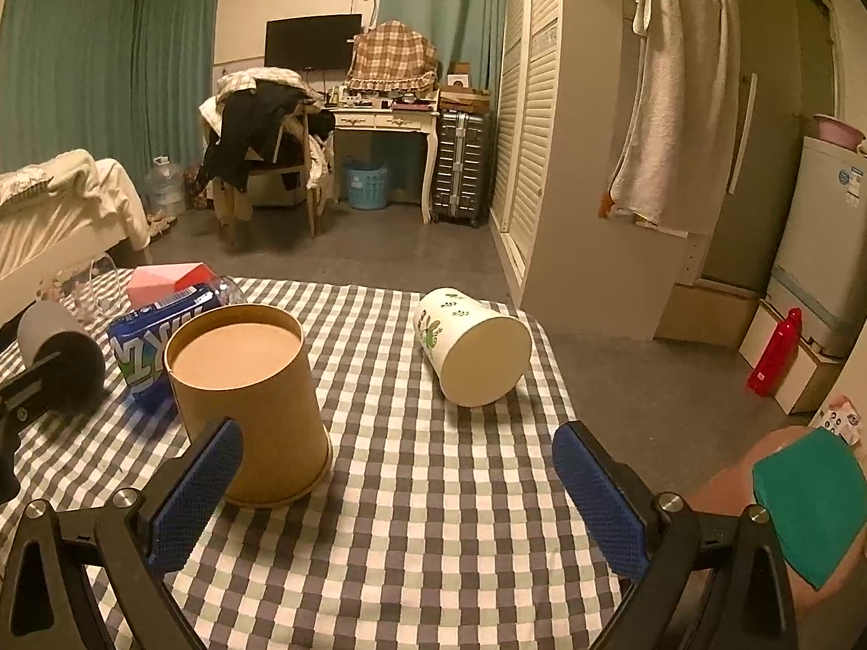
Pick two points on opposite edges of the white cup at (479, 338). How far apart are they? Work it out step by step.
Actual span ~ 6.7 cm
Edges: (430, 361), (518, 320)
Apparent span = sqrt((518 - 430)**2 + (361 - 320)**2) = 97 px
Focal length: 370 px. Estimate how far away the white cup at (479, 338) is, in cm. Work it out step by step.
Distance from the camera = focal length * actual span / apparent span = 370 * 6.7 / 97 = 25.6 cm
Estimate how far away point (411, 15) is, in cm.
202.8
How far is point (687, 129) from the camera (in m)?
0.834
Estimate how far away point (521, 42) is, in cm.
143.9
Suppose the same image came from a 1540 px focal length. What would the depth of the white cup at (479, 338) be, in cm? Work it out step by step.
Distance from the camera = focal length * actual span / apparent span = 1540 * 6.7 / 97 = 106.4 cm
